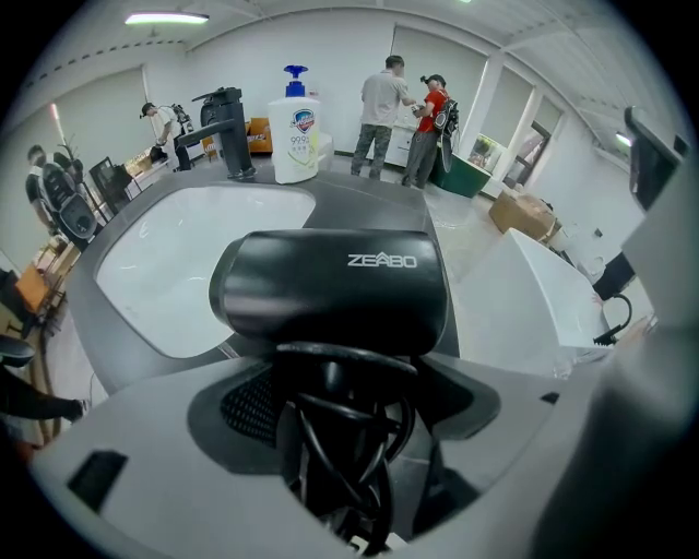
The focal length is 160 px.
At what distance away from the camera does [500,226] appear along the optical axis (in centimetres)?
201.7

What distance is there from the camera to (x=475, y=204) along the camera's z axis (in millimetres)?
2406

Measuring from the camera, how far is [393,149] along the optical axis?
86.03 inches

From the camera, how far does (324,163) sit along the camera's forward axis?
75.77 inches

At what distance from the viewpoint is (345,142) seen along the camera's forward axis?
2.533 metres

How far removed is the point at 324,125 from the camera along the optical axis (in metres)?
2.286

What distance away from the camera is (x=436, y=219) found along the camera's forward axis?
1838 millimetres

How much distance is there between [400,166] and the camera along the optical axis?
2.533 m
